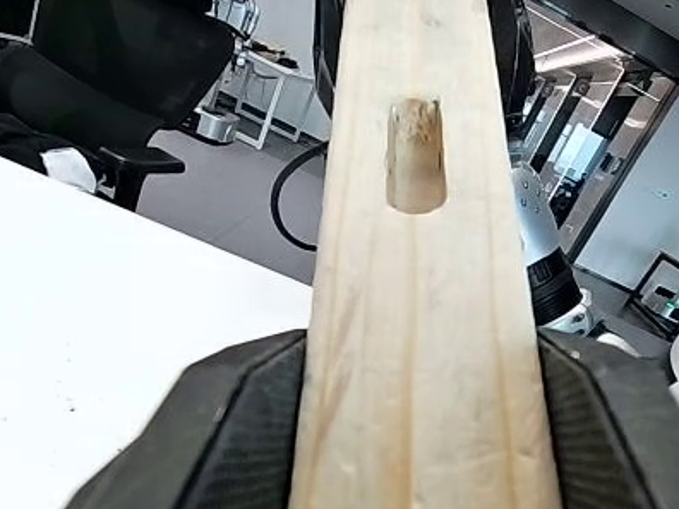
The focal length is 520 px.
Operator: Find the distance between pixel [525, 367] and the camera. (in m) Tell me briefly.
Robot: 0.078 m, roughly.
Operator: What's the distance between pixel [480, 489] and the board at [415, 376], in m? Tell me briefly.
Robot: Somewhere around 0.020 m.
Operator: How far is pixel [246, 461] from me, looking through this camera, in m? Tell me briefly.
Robot: Approximately 0.066 m.
Operator: Between pixel [405, 191] and pixel [390, 501], what's the distance, in m? Tell me briefly.
Robot: Estimated: 0.061 m.
Operator: Looking at this photo, what's the depth of the board at [415, 376], in m? Tell me briefly.
Robot: Somewhere near 0.080 m.
